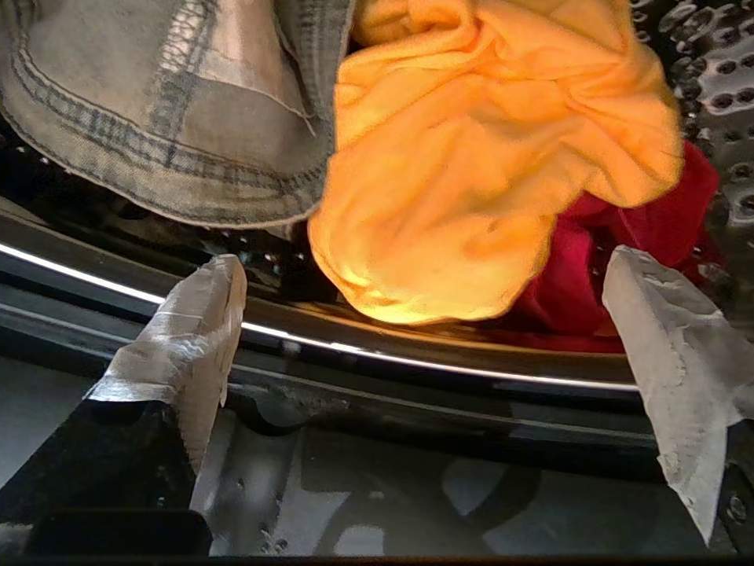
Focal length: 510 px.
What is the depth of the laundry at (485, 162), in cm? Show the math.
Real span ≈ 13.0 cm
Opposite edges: (328, 162), (683, 162)
Apparent span = 683 − 328 = 355 px
Distance from the camera = focal length × real span ÷ apparent span = 510 × 13.0 ÷ 355 = 18.7 cm
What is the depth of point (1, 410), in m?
0.16
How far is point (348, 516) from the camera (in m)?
0.18
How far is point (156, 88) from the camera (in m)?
0.17
